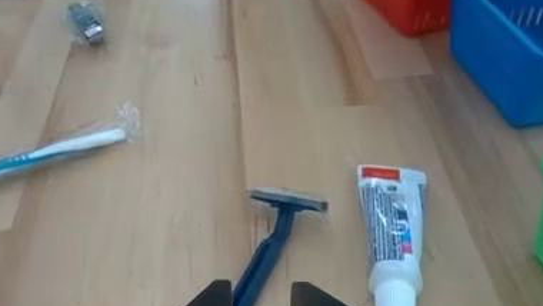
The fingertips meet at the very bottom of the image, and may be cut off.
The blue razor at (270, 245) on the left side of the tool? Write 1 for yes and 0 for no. 0
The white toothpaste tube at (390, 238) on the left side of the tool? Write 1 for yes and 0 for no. 0
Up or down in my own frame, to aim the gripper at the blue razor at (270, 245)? Down.
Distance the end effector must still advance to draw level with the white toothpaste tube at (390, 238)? 10.4 cm.
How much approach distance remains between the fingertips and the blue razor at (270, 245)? 12.3 cm.
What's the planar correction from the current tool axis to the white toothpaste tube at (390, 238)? 6.6 cm to the right; 2.8 cm down.
